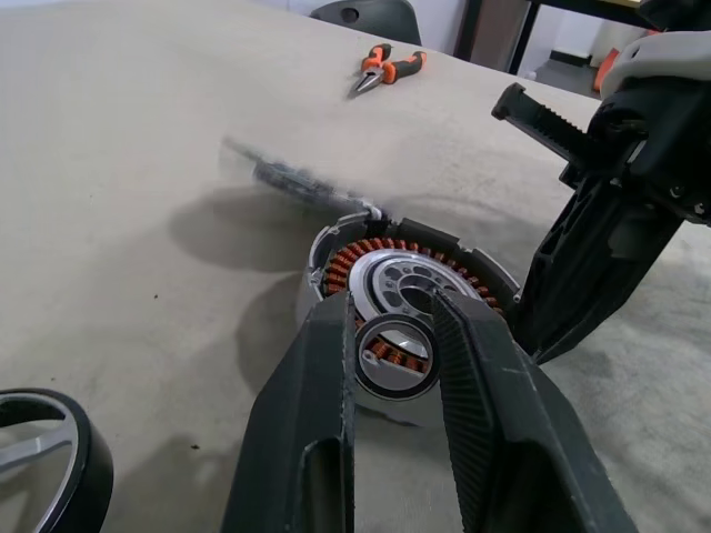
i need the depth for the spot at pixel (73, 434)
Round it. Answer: 4 inches
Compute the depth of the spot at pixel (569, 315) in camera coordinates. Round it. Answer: 6 inches
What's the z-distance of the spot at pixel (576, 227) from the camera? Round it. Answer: 6 inches
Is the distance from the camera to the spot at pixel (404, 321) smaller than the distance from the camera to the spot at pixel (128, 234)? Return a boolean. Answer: True
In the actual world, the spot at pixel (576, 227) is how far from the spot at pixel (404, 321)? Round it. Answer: 3 inches
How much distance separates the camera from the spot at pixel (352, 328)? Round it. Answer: 3 inches
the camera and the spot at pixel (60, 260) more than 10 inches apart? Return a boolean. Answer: False
